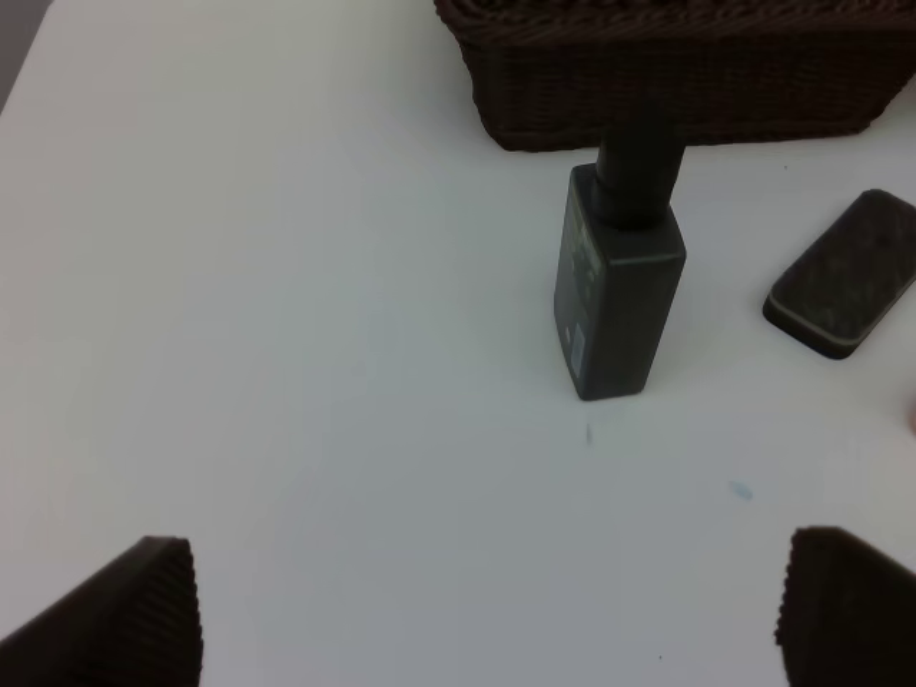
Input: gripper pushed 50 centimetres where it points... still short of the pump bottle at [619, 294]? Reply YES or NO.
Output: NO
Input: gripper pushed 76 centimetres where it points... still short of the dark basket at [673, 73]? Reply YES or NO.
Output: NO
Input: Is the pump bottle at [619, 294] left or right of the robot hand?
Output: Right, judging by the image.
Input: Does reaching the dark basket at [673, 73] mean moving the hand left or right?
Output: That's right.
